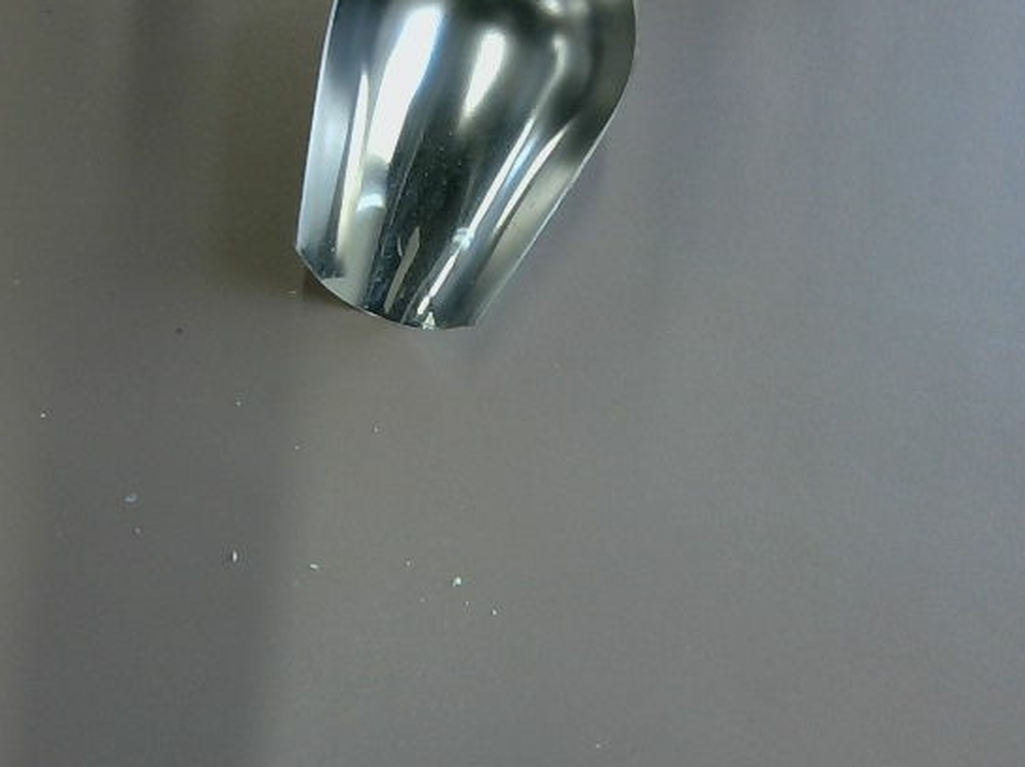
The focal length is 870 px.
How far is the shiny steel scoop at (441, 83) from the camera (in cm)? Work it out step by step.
Physical size ≈ 9.3 cm
Edge pixels: (325, 58), (606, 120)
Apparent size = √((606 - 325)² + (120 - 58)²) = 288 px
Distance from the camera = focal length · physical size / apparent size = 870 · 9.3 / 288 = 28.1 cm
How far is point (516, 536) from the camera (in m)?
0.318
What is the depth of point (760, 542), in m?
0.321
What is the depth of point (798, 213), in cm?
31.9
